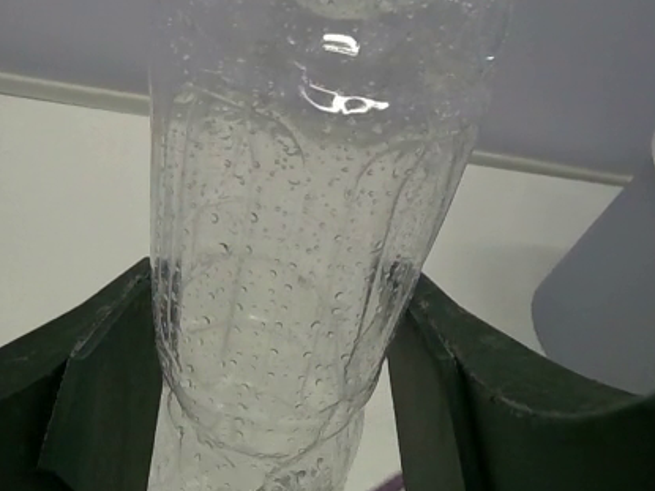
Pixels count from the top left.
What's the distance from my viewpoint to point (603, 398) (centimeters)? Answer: 7.3cm.
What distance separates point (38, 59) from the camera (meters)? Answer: 0.673m.
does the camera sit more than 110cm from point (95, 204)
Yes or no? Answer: No.
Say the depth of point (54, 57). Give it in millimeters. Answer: 674mm.
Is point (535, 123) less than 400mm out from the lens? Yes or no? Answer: No.
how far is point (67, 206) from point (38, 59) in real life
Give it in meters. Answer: 0.198m.
